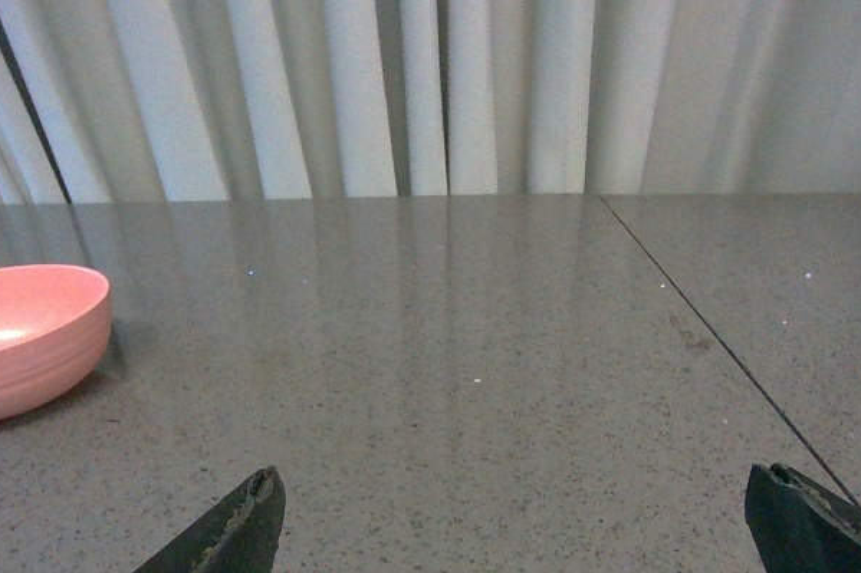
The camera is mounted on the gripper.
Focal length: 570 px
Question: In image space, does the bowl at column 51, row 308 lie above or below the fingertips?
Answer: Above

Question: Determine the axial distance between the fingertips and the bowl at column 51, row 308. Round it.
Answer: 27 cm

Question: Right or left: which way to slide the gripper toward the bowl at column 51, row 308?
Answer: Left

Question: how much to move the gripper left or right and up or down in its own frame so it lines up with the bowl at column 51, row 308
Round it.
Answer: Left: 28 cm / down: 10 cm

